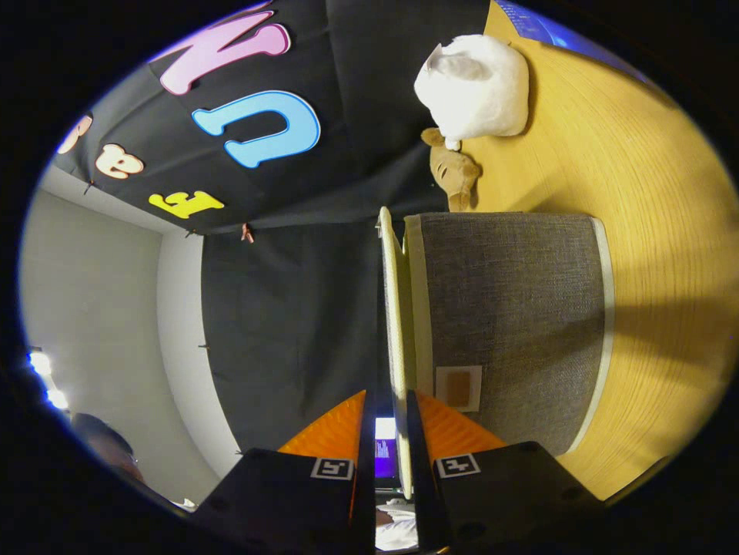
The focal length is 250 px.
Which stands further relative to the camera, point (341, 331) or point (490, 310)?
point (341, 331)

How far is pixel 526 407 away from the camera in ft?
0.45

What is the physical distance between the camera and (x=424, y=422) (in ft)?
0.30

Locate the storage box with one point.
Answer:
[514,324]

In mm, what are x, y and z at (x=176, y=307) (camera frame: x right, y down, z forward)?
(-1276, 207, 1293)

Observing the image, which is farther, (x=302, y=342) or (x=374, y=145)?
(x=302, y=342)

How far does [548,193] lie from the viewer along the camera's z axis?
22.2cm

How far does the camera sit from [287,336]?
1.14 metres

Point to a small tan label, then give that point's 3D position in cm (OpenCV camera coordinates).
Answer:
(459, 388), at (6.0, 8.6, 14.8)

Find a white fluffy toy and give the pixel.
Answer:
(476, 85)

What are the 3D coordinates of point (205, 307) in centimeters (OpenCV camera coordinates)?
(-101.0, 19.3, 130.2)

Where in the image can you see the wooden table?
(660, 231)

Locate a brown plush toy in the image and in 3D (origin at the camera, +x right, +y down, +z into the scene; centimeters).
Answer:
(455,171), at (15.9, -23.5, 42.5)

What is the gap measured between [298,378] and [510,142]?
4.123 feet

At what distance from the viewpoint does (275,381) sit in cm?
111.6

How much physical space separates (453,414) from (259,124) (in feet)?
2.40

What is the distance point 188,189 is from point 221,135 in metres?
0.44

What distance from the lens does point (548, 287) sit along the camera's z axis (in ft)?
0.48

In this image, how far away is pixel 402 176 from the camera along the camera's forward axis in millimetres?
824

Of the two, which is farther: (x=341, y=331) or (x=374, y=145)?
(x=341, y=331)

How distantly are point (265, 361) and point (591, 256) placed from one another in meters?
1.33

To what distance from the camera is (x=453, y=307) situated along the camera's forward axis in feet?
0.51
